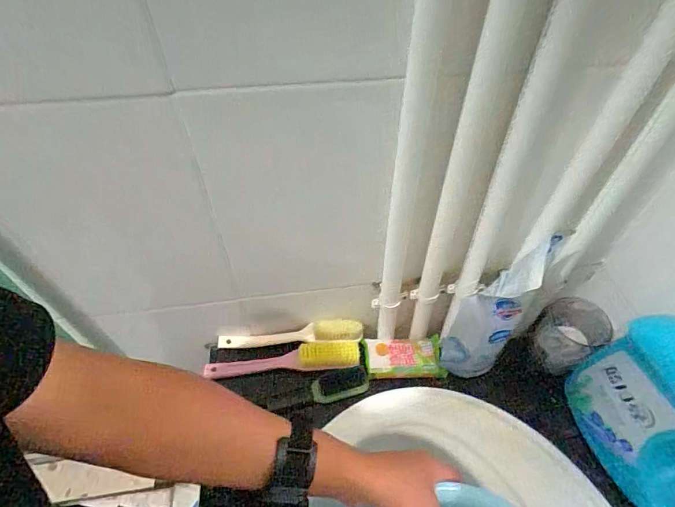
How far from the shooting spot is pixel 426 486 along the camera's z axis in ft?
1.19

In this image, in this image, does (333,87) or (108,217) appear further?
(108,217)

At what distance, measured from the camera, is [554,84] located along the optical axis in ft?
1.14

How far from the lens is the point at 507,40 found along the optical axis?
12.27 inches

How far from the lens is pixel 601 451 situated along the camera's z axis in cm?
50.3

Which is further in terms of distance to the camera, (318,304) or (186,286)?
(318,304)

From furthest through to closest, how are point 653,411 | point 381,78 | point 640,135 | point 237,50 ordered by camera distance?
point 653,411, point 640,135, point 381,78, point 237,50

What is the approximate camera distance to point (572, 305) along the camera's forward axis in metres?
0.58

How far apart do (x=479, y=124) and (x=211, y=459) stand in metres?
0.38

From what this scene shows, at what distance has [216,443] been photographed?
0.34 m

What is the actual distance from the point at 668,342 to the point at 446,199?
0.27 metres

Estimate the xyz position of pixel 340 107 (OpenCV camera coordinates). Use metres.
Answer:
(0.003, -0.137, 0.378)

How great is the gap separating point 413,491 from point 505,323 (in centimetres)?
23.9

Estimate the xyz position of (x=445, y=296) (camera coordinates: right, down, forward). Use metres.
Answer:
(0.155, 0.061, 0.572)

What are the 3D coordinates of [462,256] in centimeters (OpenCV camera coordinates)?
(16.5, 0.3, 53.0)

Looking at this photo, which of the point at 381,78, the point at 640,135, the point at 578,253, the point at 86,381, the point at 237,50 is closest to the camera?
the point at 237,50

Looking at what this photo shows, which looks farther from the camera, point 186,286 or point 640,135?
point 186,286

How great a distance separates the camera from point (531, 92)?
1.127ft

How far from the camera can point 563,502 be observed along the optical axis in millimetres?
480

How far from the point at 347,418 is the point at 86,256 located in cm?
38.1

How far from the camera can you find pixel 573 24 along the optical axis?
0.31m

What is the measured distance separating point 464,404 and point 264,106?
455mm

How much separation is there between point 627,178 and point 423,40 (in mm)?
277
